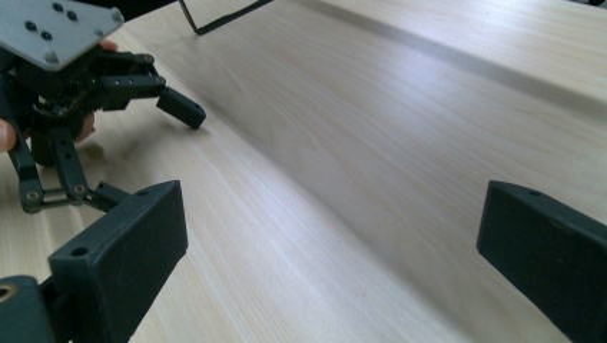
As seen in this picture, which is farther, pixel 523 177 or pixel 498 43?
pixel 498 43

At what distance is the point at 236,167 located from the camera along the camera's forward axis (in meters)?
0.23

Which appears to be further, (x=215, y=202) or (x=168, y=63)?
(x=168, y=63)

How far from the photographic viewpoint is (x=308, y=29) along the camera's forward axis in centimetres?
35.5

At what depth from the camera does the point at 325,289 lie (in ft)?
0.55

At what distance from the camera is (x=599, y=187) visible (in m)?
0.19

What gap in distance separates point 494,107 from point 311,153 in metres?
0.15

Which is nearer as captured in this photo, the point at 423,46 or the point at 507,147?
the point at 507,147

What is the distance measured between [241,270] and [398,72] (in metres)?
0.22

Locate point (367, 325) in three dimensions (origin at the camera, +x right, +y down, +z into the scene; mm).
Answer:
(32, 76, 153)

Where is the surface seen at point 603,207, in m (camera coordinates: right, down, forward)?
(0.172, 0.021, 0.178)

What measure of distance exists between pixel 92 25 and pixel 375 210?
19.3cm

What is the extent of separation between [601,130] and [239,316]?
0.27 m

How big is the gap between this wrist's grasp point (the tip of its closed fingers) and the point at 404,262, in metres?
0.09

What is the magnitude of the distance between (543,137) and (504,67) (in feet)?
0.29

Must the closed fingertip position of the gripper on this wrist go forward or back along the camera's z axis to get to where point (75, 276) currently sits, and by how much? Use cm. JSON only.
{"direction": "back", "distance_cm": 5.7}

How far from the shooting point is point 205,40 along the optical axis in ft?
1.21

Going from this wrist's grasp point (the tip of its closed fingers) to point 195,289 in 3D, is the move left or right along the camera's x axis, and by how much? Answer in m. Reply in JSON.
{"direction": "left", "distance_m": 0.069}

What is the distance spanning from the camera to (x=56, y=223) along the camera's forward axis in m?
0.21

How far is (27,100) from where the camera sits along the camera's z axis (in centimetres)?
18.1

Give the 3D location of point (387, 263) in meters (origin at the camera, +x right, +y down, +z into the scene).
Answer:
(0.047, 0.051, 0.172)

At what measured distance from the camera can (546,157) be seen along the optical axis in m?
0.20

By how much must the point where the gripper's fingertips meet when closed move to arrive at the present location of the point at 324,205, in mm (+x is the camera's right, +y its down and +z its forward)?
(5, 15, 89)

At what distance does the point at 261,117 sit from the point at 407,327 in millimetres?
188

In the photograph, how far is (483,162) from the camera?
0.21 m
